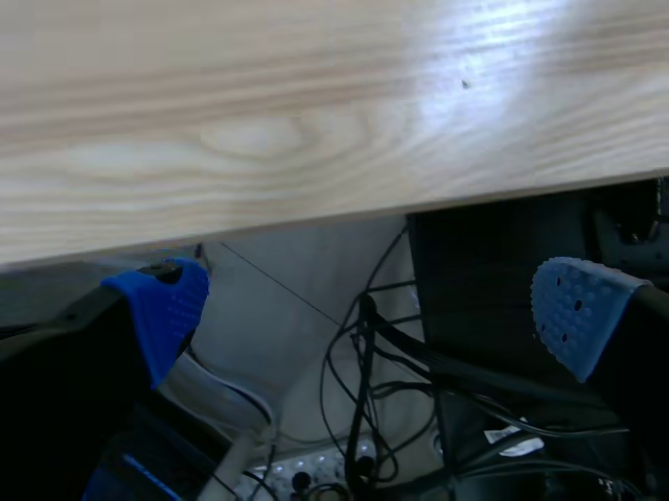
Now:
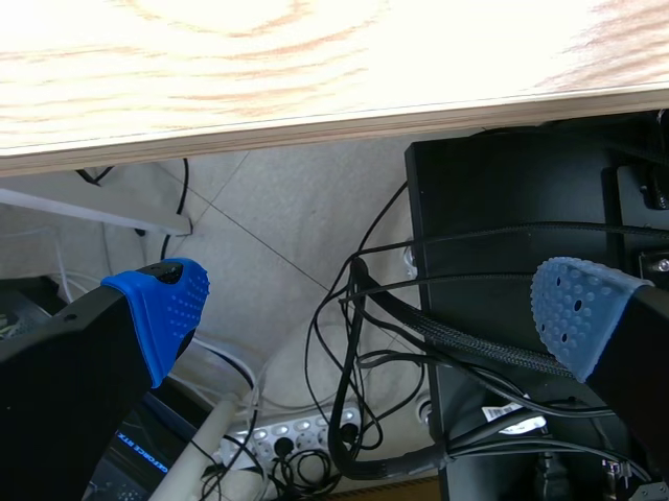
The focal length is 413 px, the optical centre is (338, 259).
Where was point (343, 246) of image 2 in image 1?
[352, 283]
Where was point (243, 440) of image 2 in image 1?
[261, 476]
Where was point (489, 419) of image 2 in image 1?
[491, 441]
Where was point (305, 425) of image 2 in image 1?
[322, 459]
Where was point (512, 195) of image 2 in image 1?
[500, 237]
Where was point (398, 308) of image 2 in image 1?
[404, 341]
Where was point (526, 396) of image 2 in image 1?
[523, 419]
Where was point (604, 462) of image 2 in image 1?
[601, 481]
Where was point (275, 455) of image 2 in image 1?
[293, 490]
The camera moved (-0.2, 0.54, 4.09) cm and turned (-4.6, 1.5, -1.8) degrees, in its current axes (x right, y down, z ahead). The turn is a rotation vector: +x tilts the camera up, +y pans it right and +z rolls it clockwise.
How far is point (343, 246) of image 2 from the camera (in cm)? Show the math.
In image 1: (352, 283)
Lens distortion: small
Without the rotation = (352, 283) rotated by (4.6, -1.5, 1.8) degrees = (341, 250)
Parallax in y = 250 - 246 = 4 px, too small to triangulate
Estimated depth: about 79.2 cm
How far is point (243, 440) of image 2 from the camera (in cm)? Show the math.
In image 1: (261, 476)
Lens distortion: small
Without the rotation = (261, 476) rotated by (4.6, -1.5, 1.8) degrees = (247, 434)
Parallax in y = 434 - 440 = -6 px, too small to triangulate
Estimated depth: about 76.7 cm
